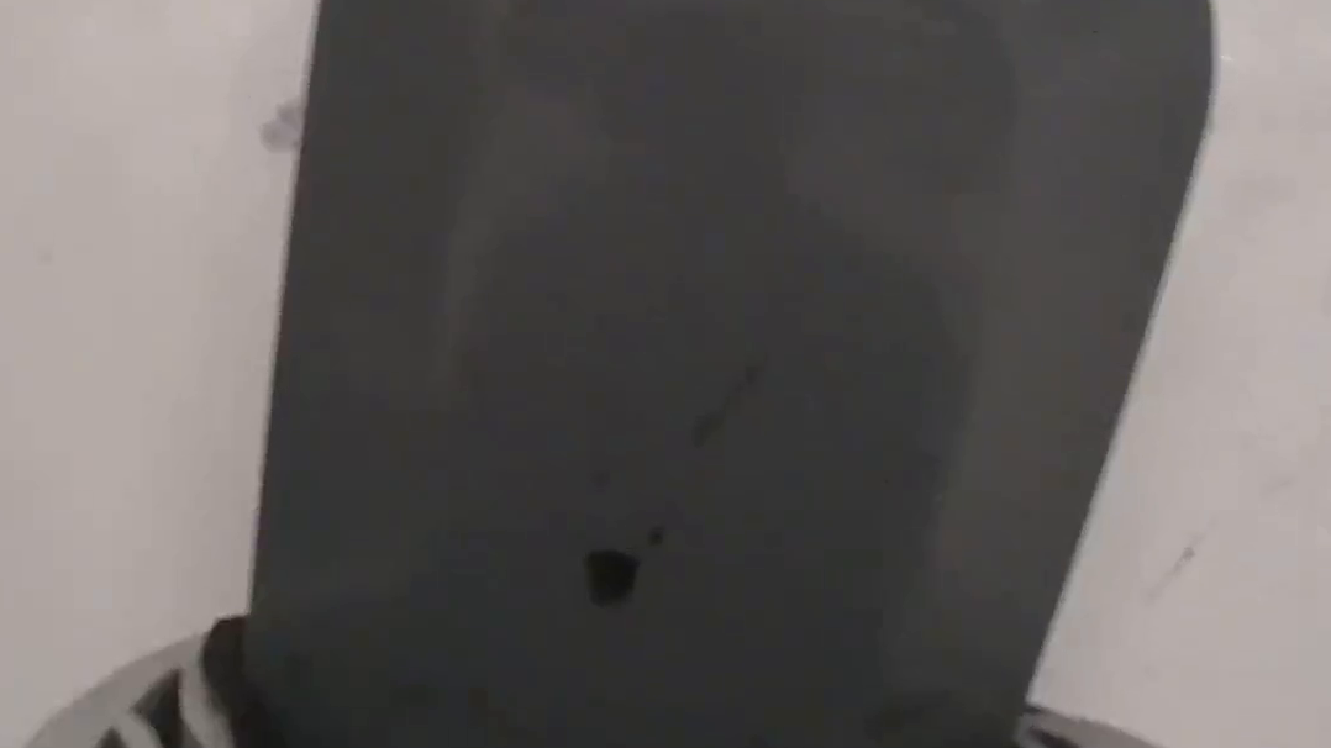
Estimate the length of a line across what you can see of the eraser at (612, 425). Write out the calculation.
Actual size ≈ 6.4 cm
Endpoints: (272, 374), (1093, 499)
Apparent size = √((1093 − 272)² + (499 − 374)²) = 830 px
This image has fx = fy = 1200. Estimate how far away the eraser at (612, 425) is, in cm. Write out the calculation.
Depth = focal length × actual size ÷ apparent size = 1200 × 6.4 ÷ 830 = 9.3 cm
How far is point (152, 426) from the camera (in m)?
0.12
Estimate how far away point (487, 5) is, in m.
0.08
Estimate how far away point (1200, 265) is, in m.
0.10
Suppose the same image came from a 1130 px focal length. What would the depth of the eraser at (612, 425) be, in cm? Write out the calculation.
Depth = focal length × actual size ÷ apparent size = 1130 × 6.4 ÷ 830 = 8.7 cm
